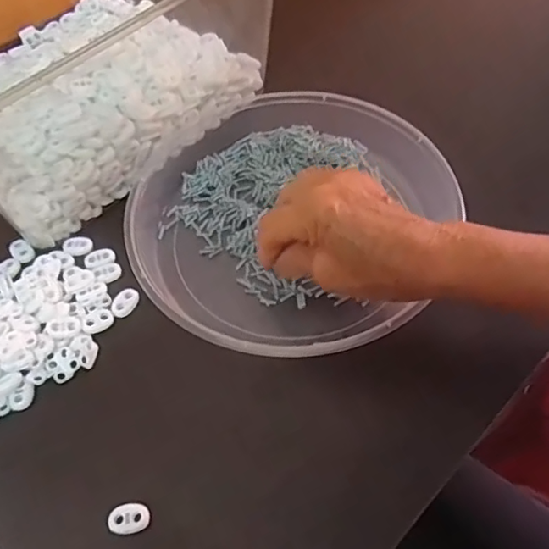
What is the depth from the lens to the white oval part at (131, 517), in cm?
31.1
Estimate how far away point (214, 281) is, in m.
0.387
